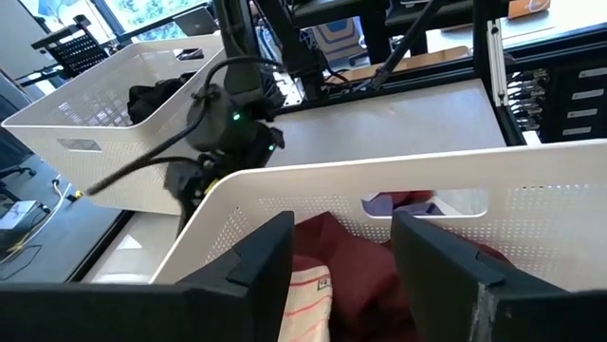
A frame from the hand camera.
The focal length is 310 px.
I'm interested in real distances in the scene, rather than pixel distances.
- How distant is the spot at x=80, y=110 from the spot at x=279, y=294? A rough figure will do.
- 736 mm
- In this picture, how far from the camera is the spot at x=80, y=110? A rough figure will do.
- 632 mm
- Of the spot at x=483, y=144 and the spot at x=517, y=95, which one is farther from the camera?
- the spot at x=517, y=95
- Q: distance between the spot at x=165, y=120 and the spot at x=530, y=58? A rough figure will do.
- 665 mm
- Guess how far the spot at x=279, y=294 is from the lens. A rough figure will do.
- 85 mm
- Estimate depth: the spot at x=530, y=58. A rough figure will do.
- 576 mm
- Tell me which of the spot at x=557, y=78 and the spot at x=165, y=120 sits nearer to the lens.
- the spot at x=165, y=120
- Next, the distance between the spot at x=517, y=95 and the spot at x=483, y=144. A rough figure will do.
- 242 mm
